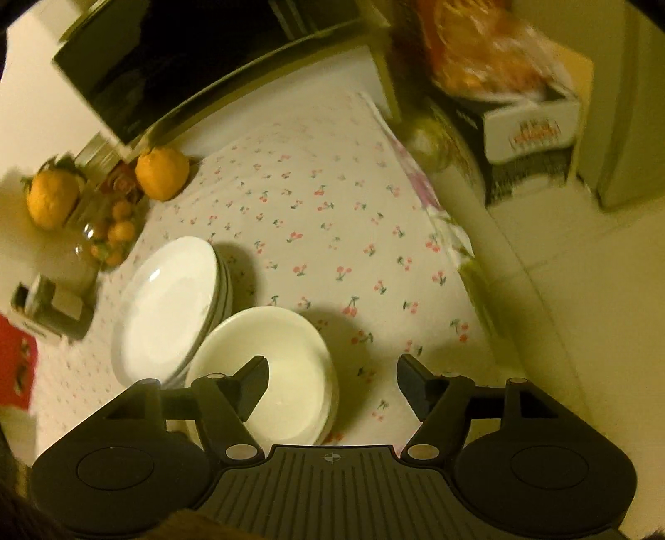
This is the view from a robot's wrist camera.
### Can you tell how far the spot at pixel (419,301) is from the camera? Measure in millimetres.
About 231 mm.

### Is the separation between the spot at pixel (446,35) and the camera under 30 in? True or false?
True.

